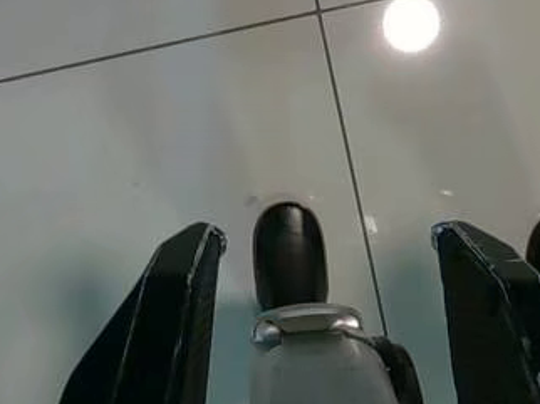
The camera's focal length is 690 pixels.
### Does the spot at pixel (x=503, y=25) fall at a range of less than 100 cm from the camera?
Yes.

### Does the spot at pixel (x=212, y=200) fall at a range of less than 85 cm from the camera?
Yes.

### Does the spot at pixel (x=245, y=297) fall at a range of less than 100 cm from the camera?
Yes.

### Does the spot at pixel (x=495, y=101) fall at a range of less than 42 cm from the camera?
No.

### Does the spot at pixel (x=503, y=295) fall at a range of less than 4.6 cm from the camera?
No.

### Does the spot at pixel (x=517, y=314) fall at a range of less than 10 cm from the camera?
Yes.

